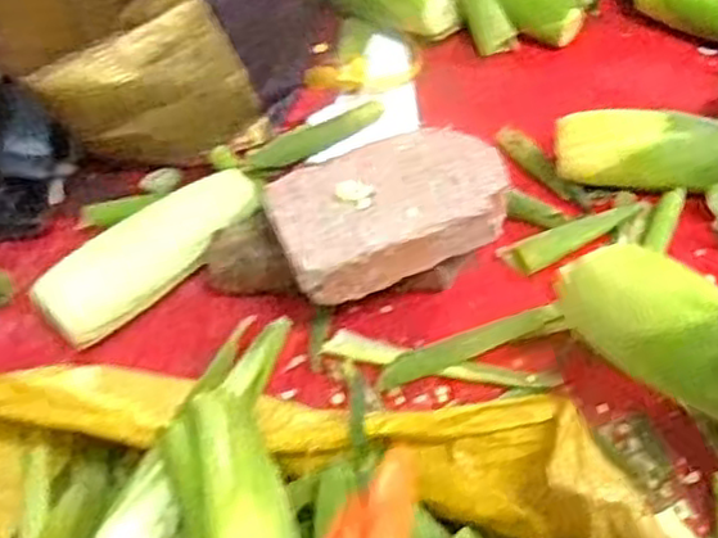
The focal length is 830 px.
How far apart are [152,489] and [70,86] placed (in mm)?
333

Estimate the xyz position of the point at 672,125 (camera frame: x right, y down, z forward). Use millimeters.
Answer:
(279, -129, 700)

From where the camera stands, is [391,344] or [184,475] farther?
[391,344]

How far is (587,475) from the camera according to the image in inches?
20.16

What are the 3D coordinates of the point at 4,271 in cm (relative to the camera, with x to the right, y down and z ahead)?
(-28.7, 0.0, 81.5)

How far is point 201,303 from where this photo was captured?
76.3 centimetres

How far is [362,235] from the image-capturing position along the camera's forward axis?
0.641 metres

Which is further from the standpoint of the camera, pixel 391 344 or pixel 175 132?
pixel 175 132

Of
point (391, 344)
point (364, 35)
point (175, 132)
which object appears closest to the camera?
point (391, 344)

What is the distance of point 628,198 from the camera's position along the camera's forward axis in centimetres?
74.0

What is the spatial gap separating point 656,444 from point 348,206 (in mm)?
299

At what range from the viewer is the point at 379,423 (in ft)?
1.951

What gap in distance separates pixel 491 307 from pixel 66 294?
0.333m

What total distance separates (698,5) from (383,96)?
1.135 ft

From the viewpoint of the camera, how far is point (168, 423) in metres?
0.651

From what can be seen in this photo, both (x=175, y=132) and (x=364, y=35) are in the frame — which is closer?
(x=175, y=132)

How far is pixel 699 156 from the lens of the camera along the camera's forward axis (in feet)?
2.264

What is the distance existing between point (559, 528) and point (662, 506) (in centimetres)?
7.6

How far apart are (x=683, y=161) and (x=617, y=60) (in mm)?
239

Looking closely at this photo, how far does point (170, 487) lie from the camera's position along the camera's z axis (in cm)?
63.6

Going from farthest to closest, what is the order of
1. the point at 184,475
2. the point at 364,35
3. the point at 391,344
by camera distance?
the point at 364,35 > the point at 391,344 > the point at 184,475

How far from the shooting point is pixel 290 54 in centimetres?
91.0

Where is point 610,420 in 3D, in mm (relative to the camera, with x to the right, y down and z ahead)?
(194, 118, 622)
